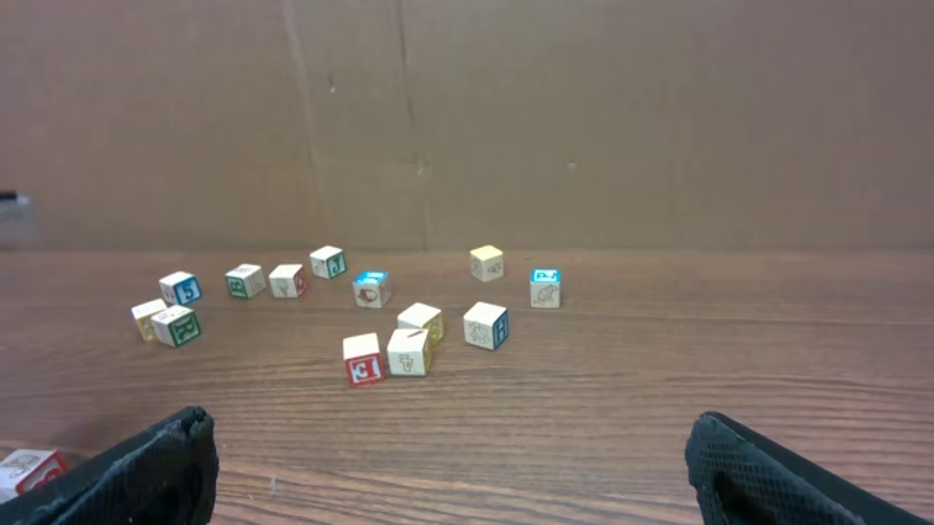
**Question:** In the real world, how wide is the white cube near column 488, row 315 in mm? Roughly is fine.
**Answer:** 41 millimetres

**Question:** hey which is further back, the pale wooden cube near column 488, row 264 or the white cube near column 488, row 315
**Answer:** the pale wooden cube

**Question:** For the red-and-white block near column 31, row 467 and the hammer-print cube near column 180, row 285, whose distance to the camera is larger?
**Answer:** the hammer-print cube

